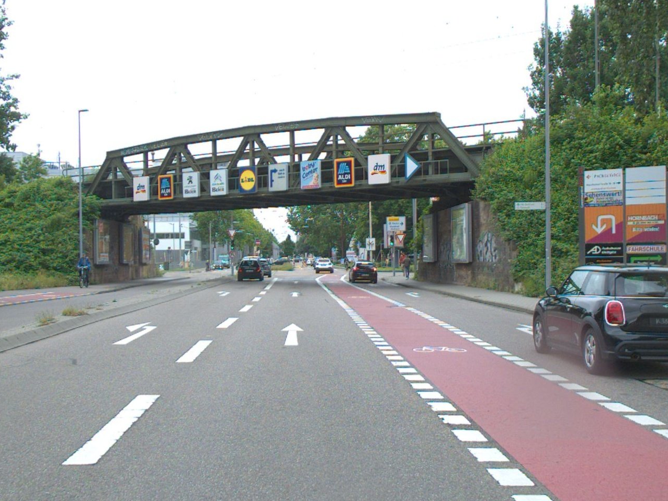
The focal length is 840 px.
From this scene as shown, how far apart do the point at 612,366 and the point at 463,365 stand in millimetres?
2052

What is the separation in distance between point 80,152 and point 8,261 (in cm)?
746

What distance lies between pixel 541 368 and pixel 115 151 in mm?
47932

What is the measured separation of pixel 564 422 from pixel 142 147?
162 feet

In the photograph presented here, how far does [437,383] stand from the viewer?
1023cm

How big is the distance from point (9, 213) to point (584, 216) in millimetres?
40985

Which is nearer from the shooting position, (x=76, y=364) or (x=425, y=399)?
(x=425, y=399)

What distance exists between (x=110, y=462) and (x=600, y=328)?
276 inches

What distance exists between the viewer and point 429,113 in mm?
43451

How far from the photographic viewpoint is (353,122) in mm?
45937

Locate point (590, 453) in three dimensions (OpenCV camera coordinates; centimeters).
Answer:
(201, 152, 670)

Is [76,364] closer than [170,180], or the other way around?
[76,364]

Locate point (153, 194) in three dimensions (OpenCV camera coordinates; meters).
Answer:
(-11.63, -3.41, 54.16)

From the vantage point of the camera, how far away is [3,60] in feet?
102

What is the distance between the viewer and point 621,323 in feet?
34.4

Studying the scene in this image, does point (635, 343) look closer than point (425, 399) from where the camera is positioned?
No

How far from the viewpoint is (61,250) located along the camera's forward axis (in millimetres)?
50497

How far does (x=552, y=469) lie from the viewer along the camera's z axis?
19.9 ft

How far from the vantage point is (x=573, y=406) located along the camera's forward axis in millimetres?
8867

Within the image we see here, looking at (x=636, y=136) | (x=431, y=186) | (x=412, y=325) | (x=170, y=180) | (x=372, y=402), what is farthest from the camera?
(x=170, y=180)

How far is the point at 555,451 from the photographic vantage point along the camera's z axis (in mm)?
6706

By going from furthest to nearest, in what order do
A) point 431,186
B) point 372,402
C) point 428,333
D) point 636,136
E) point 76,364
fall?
point 431,186 > point 636,136 > point 428,333 > point 76,364 > point 372,402

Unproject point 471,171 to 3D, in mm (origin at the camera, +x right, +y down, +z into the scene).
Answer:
(6806, -3721, 42181)
